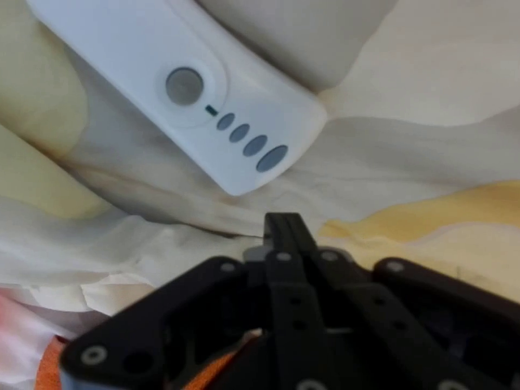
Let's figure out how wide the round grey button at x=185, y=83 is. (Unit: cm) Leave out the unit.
1.5
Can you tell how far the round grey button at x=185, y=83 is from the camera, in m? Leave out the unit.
0.157
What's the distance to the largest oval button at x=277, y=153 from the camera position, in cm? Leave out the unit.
17.9
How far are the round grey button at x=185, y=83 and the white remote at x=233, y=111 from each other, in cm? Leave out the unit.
2.3
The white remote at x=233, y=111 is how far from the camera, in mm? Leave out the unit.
165
